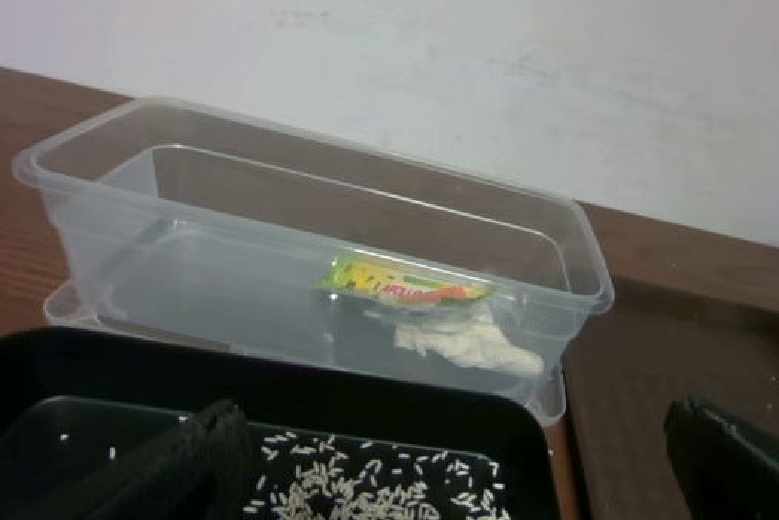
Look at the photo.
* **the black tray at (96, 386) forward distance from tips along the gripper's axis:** 11.8 cm
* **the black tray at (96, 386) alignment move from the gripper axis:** left by 18.2 cm / down by 9.6 cm
